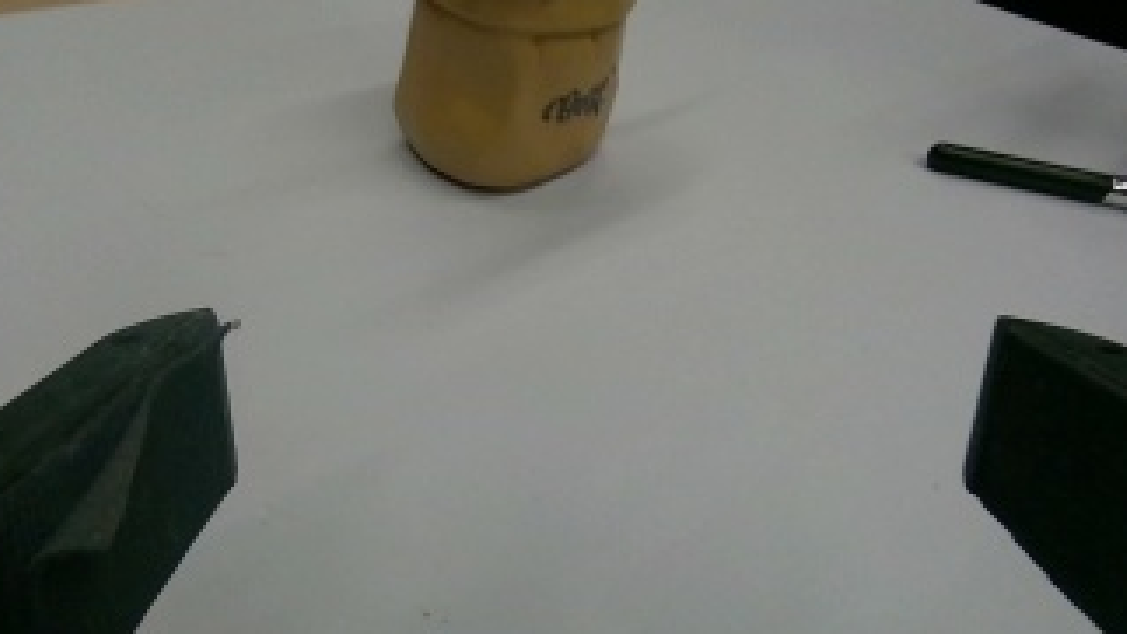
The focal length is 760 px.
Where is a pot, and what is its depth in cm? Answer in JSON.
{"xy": [516, 68], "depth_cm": 24.7}
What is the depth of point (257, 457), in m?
0.180
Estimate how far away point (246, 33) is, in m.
0.356
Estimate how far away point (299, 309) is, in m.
0.220
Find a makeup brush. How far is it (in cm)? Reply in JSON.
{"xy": [1086, 183], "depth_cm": 32.1}
